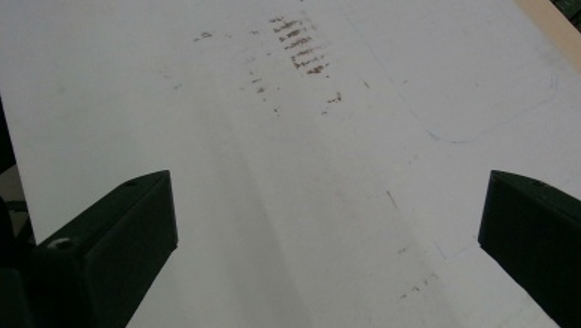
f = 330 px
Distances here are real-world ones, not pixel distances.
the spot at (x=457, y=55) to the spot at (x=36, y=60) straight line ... 375 mm
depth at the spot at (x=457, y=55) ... 319 mm
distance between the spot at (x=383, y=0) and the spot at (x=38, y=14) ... 319 mm
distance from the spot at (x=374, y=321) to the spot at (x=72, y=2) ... 359 mm
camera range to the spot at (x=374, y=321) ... 220 mm
